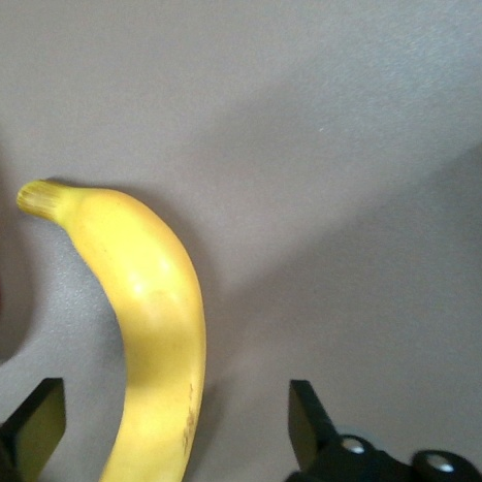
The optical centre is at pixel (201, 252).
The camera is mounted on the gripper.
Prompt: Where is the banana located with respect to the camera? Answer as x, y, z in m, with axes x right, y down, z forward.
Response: (-0.022, 0.023, 0.163)

